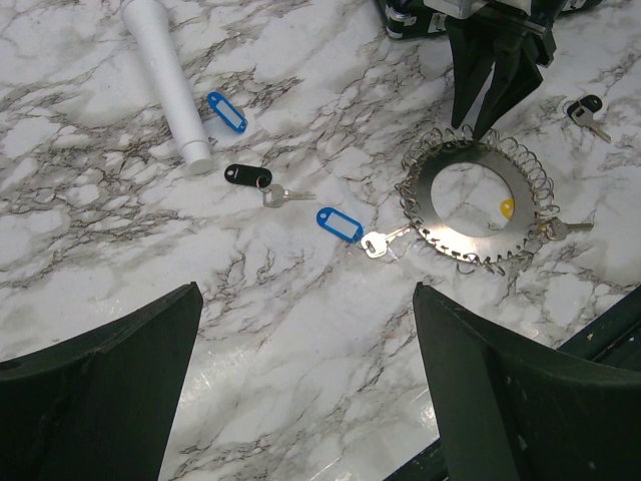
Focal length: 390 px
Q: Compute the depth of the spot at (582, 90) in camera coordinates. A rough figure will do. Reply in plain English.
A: From where the picture was taken, the spot at (582, 90) is about 0.46 metres away.
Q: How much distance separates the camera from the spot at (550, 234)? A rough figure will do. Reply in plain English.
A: Relative to the camera, the spot at (550, 234) sits at a depth of 0.39 metres.
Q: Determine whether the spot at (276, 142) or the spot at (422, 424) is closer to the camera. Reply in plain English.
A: Comparing the spot at (276, 142) with the spot at (422, 424), the nearer to the camera is the spot at (422, 424).
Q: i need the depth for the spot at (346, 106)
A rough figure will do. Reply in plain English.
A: The distance from the camera to the spot at (346, 106) comes out to 0.43 metres.
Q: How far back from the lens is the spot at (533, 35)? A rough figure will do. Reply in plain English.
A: The range from the camera to the spot at (533, 35) is 0.31 metres.
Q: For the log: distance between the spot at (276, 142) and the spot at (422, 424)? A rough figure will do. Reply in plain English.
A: Measured point to point, the spot at (276, 142) and the spot at (422, 424) are 0.30 metres apart.
